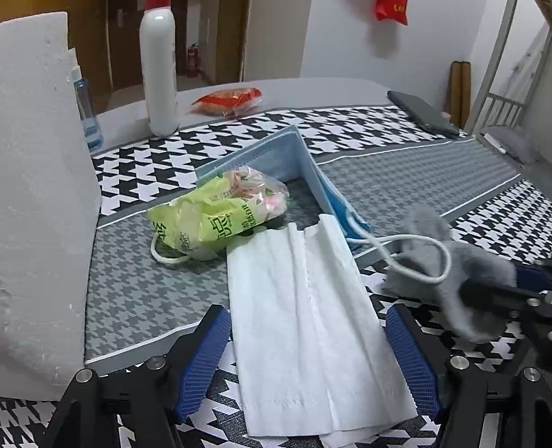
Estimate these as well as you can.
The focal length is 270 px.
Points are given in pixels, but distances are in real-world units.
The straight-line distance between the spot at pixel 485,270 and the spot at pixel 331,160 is 173 millimeters.
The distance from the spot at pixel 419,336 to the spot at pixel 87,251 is 195 millimeters.
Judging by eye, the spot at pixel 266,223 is 186 millimeters from the camera.
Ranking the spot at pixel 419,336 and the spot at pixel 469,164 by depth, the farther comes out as the spot at pixel 469,164.
